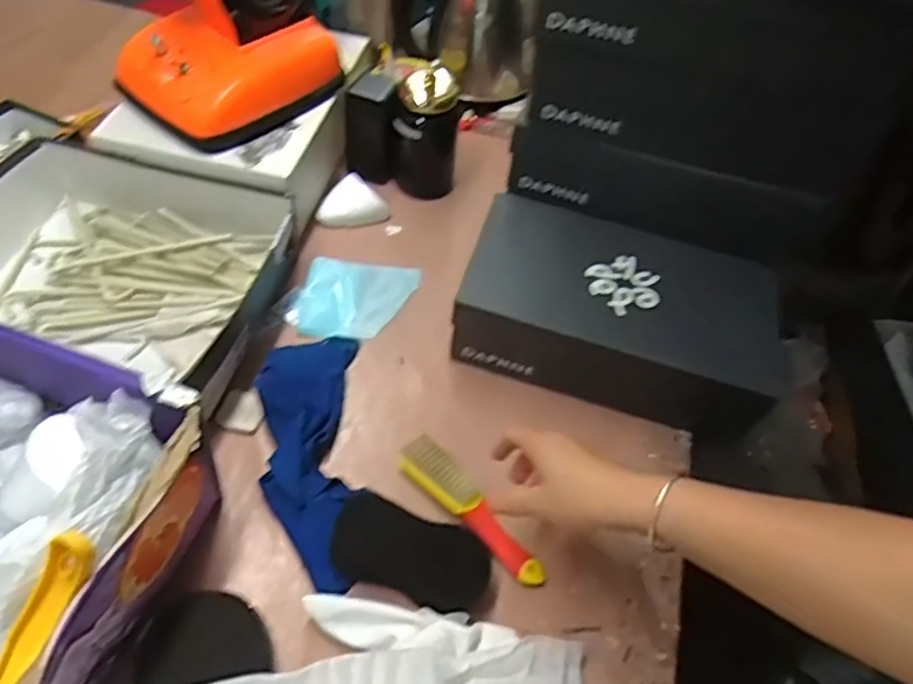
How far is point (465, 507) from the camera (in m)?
0.602
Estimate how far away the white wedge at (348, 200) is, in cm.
84.3
